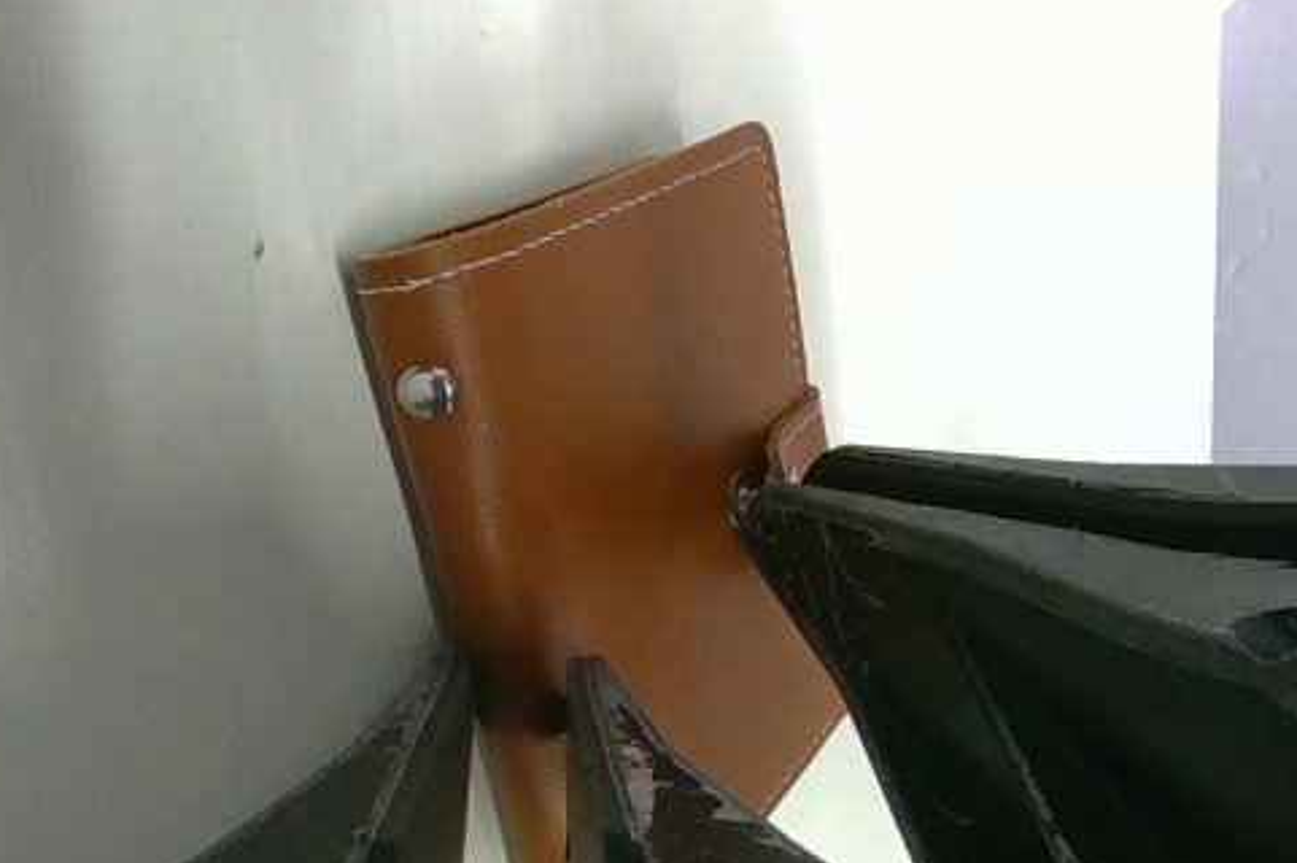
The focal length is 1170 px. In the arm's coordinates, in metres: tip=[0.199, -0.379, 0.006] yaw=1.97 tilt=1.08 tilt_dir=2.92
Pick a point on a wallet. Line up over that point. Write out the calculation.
Wallet: pixel (597, 508)
Spot straight below the gripper: (504, 680)
Offset right in the picture ≈ 0.012 m
Offset up in the picture ≈ 0.021 m
Picture right, in the arm's axes = (cos(yaw), sin(yaw)) = (cos(1.97), sin(1.97)) = (-0.389, 0.921)
Picture up, in the arm's axes = (-sin(yaw), cos(yaw)) = (-0.921, -0.389)
Move = offset right * picture right + offset up * picture up = 0.012 * (-0.389, 0.921) + 0.021 * (-0.921, -0.389) = (-0.024, 0.003) m
Target = tip + move = (0.199, -0.379) + (-0.024, 0.003) = (0.175, -0.376) m
Length of the move = sqrt((-0.024)^2 + 0.003^2) = 0.024 m
Lined up already (within 0.02 m)? 0.024 >= 0.02, so no
